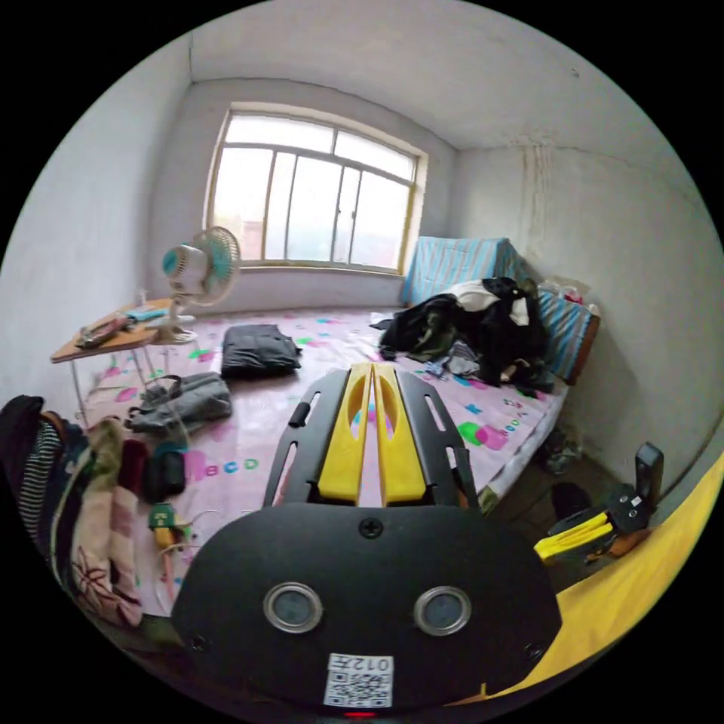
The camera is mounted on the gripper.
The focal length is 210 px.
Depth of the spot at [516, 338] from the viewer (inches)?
69.9 inches
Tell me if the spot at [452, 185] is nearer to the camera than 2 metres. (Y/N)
N
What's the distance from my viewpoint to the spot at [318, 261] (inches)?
117.4 inches
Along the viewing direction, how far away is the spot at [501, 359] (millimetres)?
1720 millimetres
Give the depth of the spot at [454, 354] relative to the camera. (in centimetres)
178.9 centimetres
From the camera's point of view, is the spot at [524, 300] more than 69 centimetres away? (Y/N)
Y
